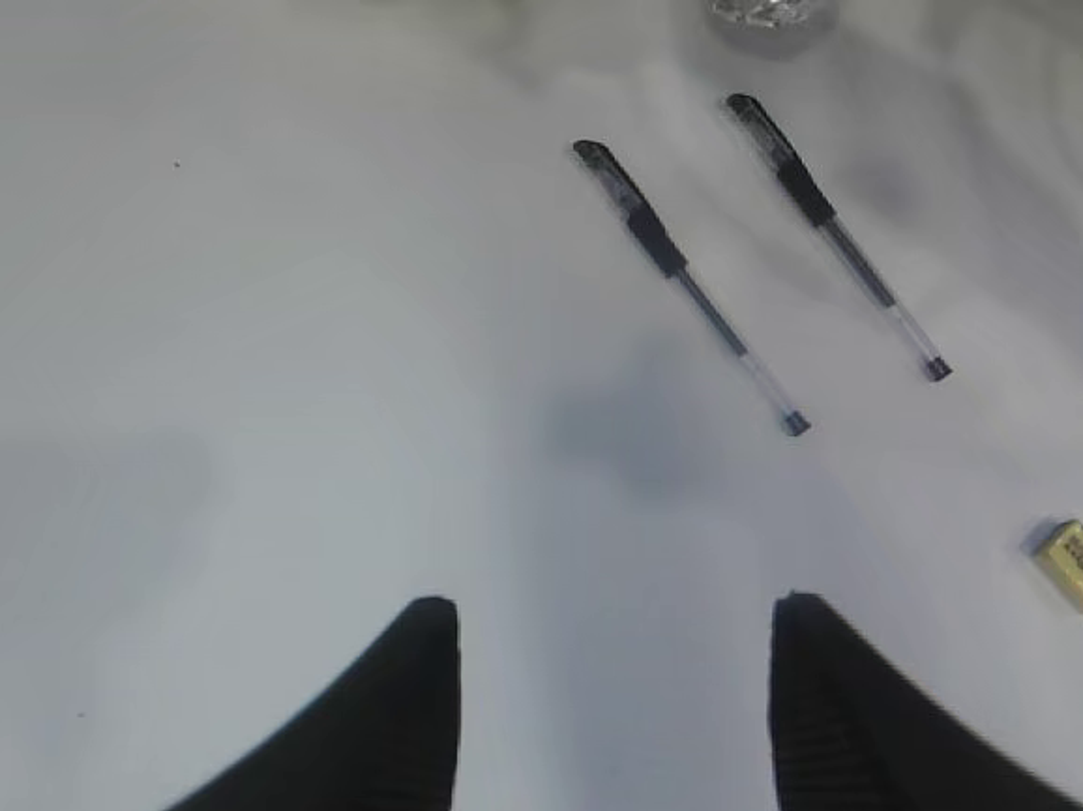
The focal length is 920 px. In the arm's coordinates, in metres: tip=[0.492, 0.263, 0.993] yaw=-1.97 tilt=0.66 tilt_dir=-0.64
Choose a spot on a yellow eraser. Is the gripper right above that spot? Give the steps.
Yellow eraser: at (1072, 557)
Spot straight below the gripper: (494, 666)
Error right in the picture ≈ 0.225 m
Error up in the picture ≈ 0.045 m
Picture right, in the arm's axes = (cos(yaw), sin(yaw)) = (cos(-1.97), sin(-1.97)) = (-0.389, -0.921)
Picture up, in the arm's axes = (-sin(yaw), cos(yaw)) = (0.921, -0.389)
Move = error right × picture right + error up × picture up = 0.225 × (-0.389, -0.921) + 0.045 × (0.921, -0.389) = (-0.046, -0.225) m
New position = tip + move = (0.492, 0.263) + (-0.046, -0.225) = (0.446, 0.038) m
Distance to move = √((-0.046)² + (-0.225)²) = 0.230 m
Lined up (within 0.02 m)? 0.230 ≥ 0.02, so no
